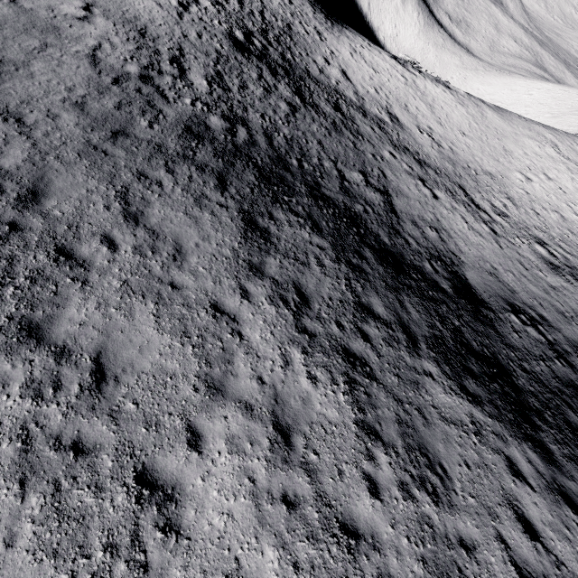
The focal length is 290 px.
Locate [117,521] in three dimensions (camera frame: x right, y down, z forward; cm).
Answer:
(-294, 399, 496)

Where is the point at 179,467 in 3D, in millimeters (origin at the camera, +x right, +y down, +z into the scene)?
(-2167, 3522, 5707)

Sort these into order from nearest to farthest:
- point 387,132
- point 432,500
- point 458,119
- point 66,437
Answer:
point 66,437 < point 432,500 < point 387,132 < point 458,119

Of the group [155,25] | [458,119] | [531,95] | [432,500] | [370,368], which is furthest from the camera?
[531,95]

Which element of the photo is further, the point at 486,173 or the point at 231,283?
the point at 486,173

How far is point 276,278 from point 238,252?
156 centimetres

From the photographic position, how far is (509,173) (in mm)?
27625

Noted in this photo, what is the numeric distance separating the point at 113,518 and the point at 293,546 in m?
3.26

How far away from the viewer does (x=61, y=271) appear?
7152mm

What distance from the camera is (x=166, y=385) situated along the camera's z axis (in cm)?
650

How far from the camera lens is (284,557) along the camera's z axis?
17.4 ft

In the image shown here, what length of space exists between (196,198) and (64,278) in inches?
198

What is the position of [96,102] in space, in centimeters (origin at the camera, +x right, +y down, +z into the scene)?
(-753, -728, 1129)

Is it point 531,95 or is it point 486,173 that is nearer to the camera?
point 486,173

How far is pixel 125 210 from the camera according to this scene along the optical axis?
8945 mm

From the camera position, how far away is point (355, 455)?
6.89 meters

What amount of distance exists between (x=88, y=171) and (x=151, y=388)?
24.4ft

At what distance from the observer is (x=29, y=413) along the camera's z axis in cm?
540

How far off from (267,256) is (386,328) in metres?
4.83

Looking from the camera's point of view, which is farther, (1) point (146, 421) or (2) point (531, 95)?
(2) point (531, 95)

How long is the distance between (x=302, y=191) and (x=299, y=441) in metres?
10.8

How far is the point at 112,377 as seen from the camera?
622cm

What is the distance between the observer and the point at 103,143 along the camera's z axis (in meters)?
10.2
